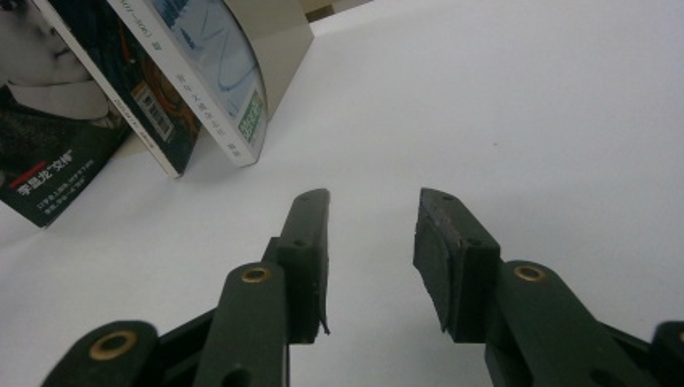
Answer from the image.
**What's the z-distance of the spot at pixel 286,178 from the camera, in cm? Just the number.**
21.7

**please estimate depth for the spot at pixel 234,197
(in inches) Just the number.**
8.8

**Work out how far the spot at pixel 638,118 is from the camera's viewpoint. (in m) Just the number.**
0.154

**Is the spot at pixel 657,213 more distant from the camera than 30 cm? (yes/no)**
No

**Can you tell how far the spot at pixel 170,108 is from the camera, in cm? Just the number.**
26.4

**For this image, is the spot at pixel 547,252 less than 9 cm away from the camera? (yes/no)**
No

